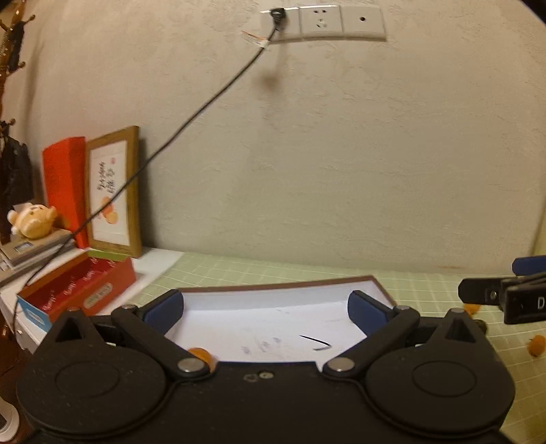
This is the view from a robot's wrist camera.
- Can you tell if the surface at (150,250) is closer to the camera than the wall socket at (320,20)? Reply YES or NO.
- NO.
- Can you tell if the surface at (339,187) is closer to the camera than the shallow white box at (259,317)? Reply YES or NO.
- NO.
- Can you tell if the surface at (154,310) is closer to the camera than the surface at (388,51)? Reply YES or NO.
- YES.
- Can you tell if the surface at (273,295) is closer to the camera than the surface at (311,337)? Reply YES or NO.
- NO.
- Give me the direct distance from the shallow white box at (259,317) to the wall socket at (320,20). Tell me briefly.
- Just about 57.8 cm.
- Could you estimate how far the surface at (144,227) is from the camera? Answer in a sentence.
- That's 68.6 cm.
